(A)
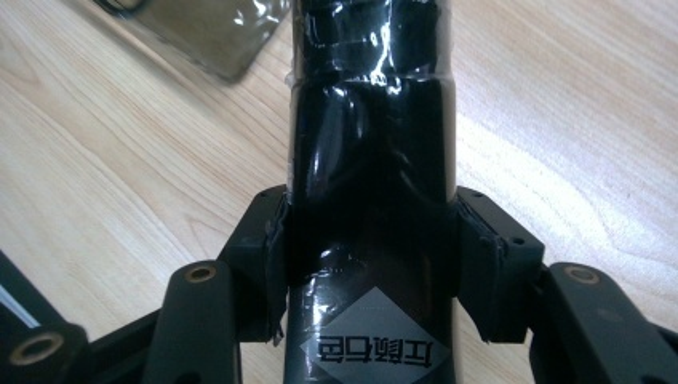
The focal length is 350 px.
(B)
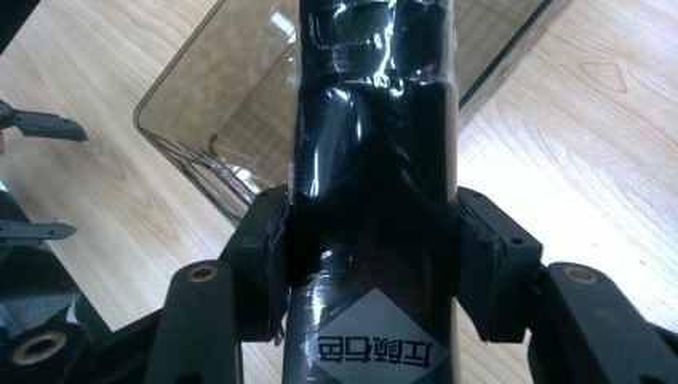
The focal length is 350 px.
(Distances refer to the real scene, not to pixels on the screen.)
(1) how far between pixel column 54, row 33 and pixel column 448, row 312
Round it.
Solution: 18 inches
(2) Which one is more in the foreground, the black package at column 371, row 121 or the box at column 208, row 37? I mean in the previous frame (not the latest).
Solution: the black package
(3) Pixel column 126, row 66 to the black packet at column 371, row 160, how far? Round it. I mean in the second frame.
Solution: 13 inches
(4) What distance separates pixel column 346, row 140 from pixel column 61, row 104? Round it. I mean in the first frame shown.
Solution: 9 inches
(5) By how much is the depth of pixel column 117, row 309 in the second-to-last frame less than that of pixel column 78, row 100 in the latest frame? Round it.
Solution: 5 inches
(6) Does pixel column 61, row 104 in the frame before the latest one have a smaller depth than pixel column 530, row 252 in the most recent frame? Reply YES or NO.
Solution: NO
